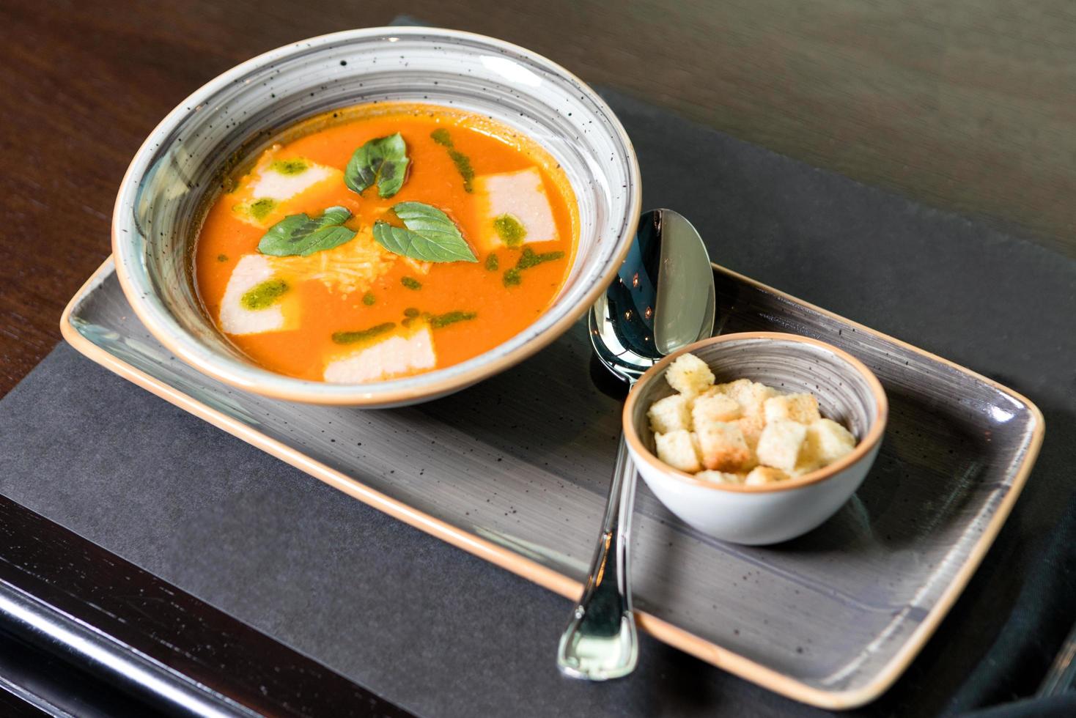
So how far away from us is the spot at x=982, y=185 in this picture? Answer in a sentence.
The distance from the camera to the spot at x=982, y=185 comes out to 65.4 cm.
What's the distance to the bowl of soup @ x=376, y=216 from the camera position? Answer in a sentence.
From the lens, the bowl of soup @ x=376, y=216 is about 56.5 cm away.
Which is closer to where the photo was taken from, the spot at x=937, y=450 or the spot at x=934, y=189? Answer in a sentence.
Between the spot at x=934, y=189 and the spot at x=937, y=450, the nearer to the camera turns out to be the spot at x=937, y=450.
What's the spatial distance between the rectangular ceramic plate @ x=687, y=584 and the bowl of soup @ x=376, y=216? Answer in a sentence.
Going straight from the rectangular ceramic plate @ x=687, y=584 to the bowl of soup @ x=376, y=216 covers 19.5 cm.
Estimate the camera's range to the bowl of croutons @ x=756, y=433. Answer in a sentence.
The camera sees the bowl of croutons @ x=756, y=433 at a depth of 46.6 cm.
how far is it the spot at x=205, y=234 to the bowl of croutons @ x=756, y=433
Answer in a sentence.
Taking depth into account, the spot at x=205, y=234 and the bowl of croutons @ x=756, y=433 are 22.9 cm apart.
